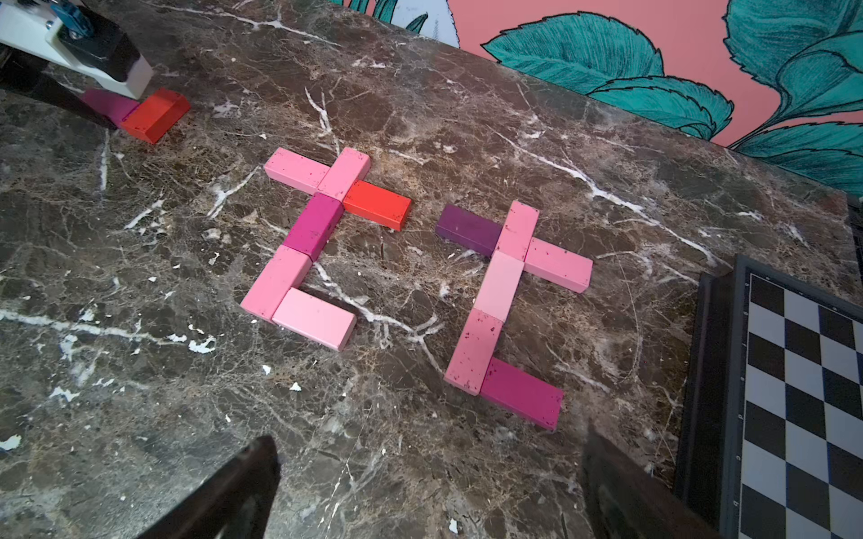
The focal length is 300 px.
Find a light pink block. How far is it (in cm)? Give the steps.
Pixel: (553, 262)
Endpoints: (527, 253), (590, 278)
Span in pixels = sqrt((590 - 527)^2 + (278 - 253)^2) = 68 px
Real span: about 6.0 cm
Distance from the camera = focal length * real span / span in pixels = 300 * 6.0 / 68 = 26.5 cm
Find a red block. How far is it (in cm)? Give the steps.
Pixel: (166, 105)
Endpoints: (134, 136), (178, 93)
Span in pixels = sqrt((178 - 134)^2 + (136 - 93)^2) = 62 px
Real span: about 6.3 cm
Distance from the camera = focal length * real span / span in pixels = 300 * 6.3 / 62 = 30.5 cm
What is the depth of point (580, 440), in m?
0.238
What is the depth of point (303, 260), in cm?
26.6
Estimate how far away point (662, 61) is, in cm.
37.4
